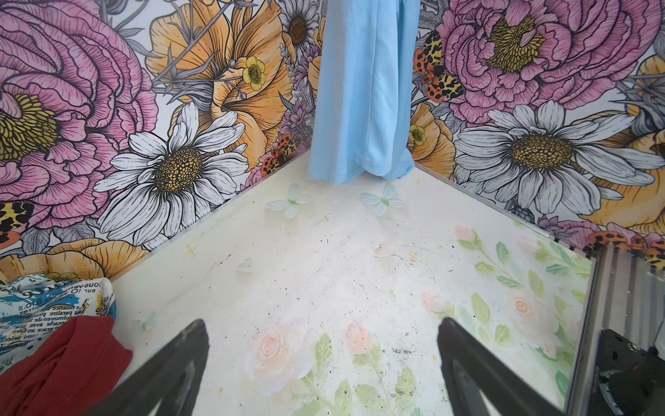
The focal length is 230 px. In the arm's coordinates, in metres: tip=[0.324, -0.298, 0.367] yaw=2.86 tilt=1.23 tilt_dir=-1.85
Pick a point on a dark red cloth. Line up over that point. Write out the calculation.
Dark red cloth: at (61, 360)
Going straight down, the gripper lands at: (328, 411)
Error right in the picture ~ -0.338 m
Error up in the picture ~ 0.044 m
Picture right, in the arm's axes = (cos(yaw), sin(yaw)) = (cos(2.86), sin(2.86)) = (-0.961, 0.278)
Picture up, in the arm's axes = (-sin(yaw), cos(yaw)) = (-0.278, -0.961)
Move = error right * picture right + error up * picture up = -0.338 * (-0.961, 0.278) + 0.044 * (-0.278, -0.961) = (0.313, -0.136) m
Goal = tip + move = (0.324, -0.298) + (0.313, -0.136) = (0.637, -0.434) m
Distance to move = sqrt(0.313**2 + (-0.136)**2) = 0.341 m
Lined up to begin with (within 0.02 m)? 0.341 >= 0.02, so no
